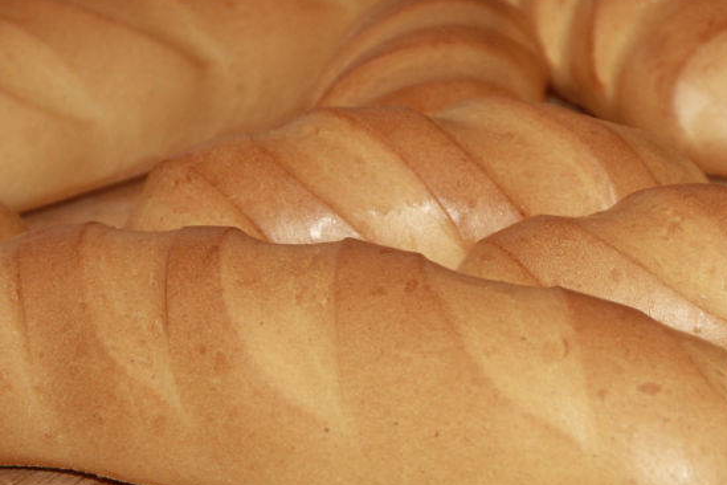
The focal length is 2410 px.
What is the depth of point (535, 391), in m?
0.91
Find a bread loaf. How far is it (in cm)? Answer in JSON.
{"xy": [407, 176], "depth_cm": 104.3}
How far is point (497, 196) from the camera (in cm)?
104.3
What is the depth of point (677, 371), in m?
0.91
